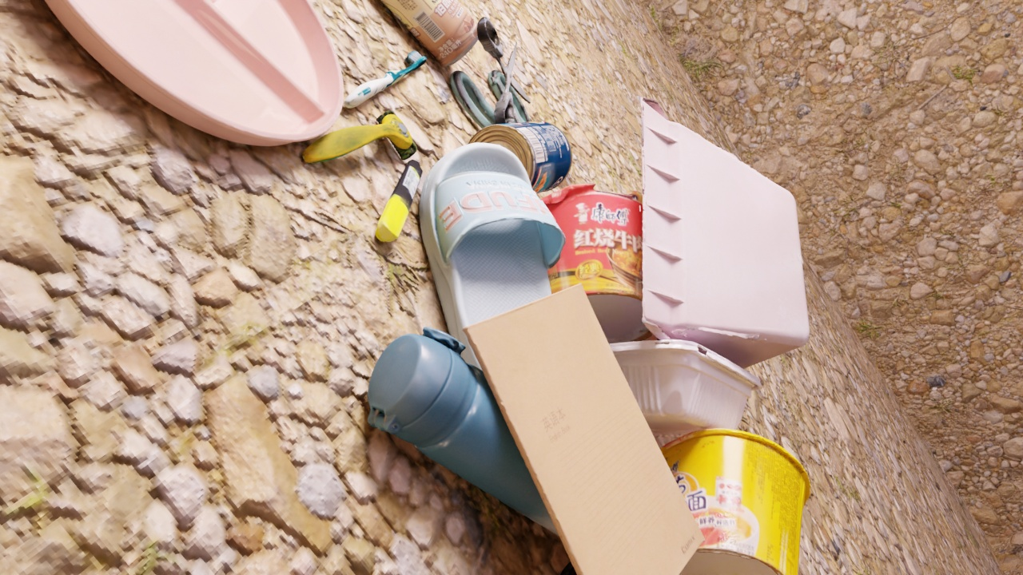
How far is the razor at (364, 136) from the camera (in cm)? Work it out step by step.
Edges: (302, 152), (416, 147)
Actual span across the line of sight ≈ 8.7 cm
Span in pixels = √((416 − 302)² + (152 − 147)²) = 114 px
Focal length ≈ 730 px
Distance from the camera = focal length × actual span ÷ span in pixels = 730 × 8.7 ÷ 114 = 55.7 cm
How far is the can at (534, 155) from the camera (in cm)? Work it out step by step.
Edges: (484, 127), (560, 183)
Actual span across the line of sight ≈ 9.4 cm
Span in pixels = √((560 − 484)² + (183 − 127)²) = 94 px
Distance from the camera = focal length × actual span ÷ span in pixels = 730 × 9.4 ÷ 94 = 73.0 cm
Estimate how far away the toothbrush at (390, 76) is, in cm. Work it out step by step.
Edges: (343, 106), (421, 55)
Actual span across the line of sight ≈ 8.4 cm
Span in pixels = √((421 − 343)² + (106 − 55)²) = 93 px
Distance from the camera = focal length × actual span ÷ span in pixels = 730 × 8.4 ÷ 93 = 65.9 cm
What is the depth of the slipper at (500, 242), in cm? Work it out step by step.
Edges: (477, 143), (477, 366)
Actual span across the line of sight ≈ 17.2 cm
Span in pixels = 366 − 143 = 223 px
Distance from the camera = focal length × actual span ÷ span in pixels = 730 × 17.2 ÷ 223 = 56.3 cm
